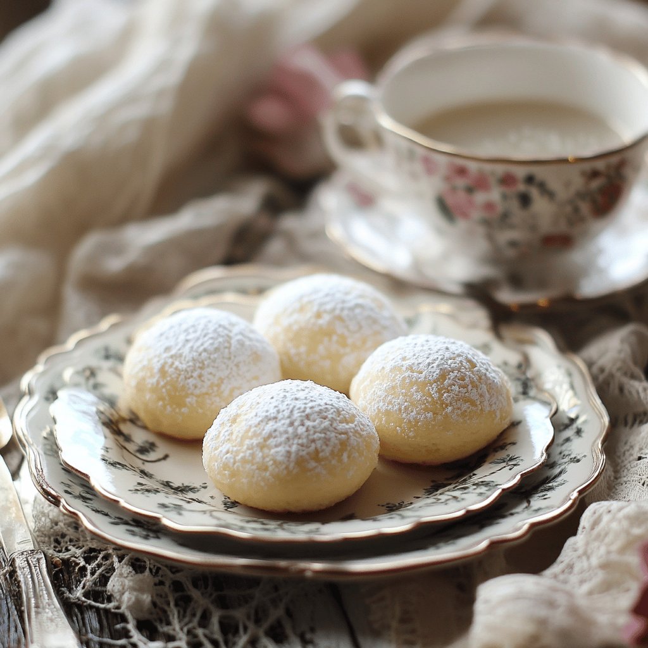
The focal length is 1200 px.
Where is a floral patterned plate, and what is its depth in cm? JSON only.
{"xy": [345, 555], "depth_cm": 34.6}
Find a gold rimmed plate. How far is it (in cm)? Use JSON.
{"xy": [205, 508], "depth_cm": 36.0}
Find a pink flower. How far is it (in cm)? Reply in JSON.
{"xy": [297, 109], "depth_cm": 61.0}
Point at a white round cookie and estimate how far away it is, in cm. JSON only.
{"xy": [290, 448], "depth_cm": 35.5}
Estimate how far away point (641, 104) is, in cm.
50.7
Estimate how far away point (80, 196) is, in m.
0.551
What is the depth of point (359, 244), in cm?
53.0
